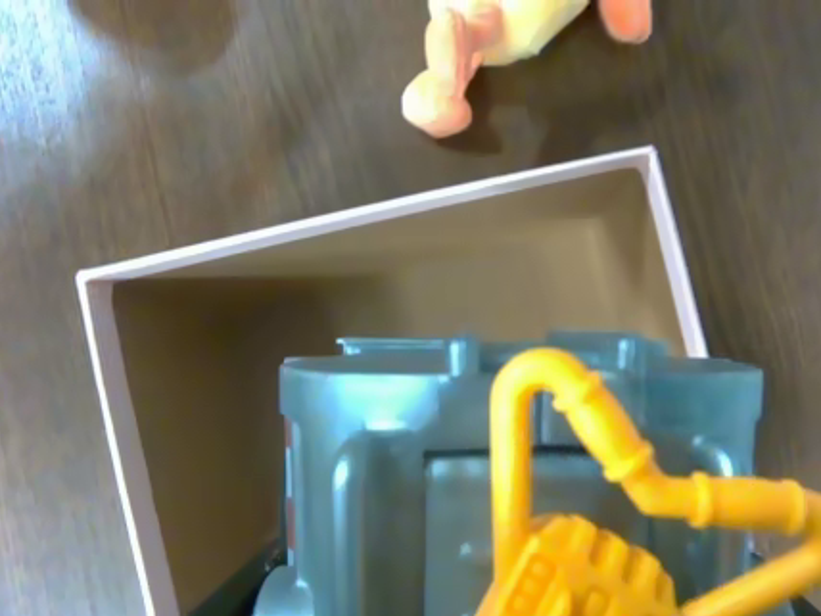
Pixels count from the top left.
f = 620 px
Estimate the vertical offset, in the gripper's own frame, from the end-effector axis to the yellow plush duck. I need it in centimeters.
8.2 centimeters up
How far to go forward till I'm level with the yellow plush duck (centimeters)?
21.5 centimeters
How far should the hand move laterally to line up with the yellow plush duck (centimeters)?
0.5 centimeters left
